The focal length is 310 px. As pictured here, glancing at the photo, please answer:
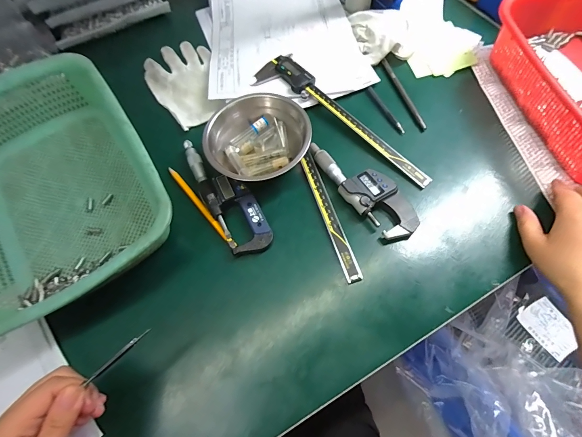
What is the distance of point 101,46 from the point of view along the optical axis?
0.504 metres

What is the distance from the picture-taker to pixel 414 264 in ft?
1.152

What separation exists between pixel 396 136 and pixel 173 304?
1.133 feet

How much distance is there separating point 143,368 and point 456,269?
1.135 feet

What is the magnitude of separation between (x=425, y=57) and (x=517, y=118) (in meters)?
0.153

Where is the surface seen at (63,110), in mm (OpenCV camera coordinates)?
(-301, -142, 414)

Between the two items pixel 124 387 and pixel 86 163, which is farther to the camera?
pixel 86 163

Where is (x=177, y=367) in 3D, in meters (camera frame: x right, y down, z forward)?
(-0.117, 0.153, 0.322)

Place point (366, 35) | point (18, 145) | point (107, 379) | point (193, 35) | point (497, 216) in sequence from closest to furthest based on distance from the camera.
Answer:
point (107, 379) → point (497, 216) → point (18, 145) → point (366, 35) → point (193, 35)

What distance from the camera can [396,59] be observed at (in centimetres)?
46.5

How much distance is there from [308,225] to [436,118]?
0.761 feet

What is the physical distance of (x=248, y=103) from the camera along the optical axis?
1.291 feet

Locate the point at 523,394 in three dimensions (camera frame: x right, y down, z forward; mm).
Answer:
(379, 286, 510)

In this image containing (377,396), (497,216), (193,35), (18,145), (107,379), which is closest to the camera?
(107,379)

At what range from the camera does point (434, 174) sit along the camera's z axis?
1.282 feet

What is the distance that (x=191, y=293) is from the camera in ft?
1.146

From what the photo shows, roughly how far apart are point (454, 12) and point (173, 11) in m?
0.461

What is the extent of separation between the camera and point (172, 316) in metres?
0.346

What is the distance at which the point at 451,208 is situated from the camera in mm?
372

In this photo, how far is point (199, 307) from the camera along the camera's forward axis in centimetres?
34.7

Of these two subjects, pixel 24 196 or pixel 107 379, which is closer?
pixel 107 379

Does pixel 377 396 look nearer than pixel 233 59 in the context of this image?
No

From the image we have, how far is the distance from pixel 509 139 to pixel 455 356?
398mm
